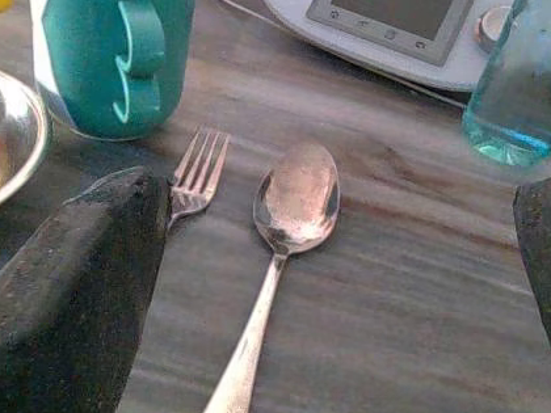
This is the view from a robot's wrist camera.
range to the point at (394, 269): 0.253 m
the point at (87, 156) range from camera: 0.269 m
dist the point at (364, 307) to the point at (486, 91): 0.211 m
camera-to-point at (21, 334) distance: 0.059 m
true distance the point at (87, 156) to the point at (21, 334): 0.224 m
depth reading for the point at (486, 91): 0.361 m
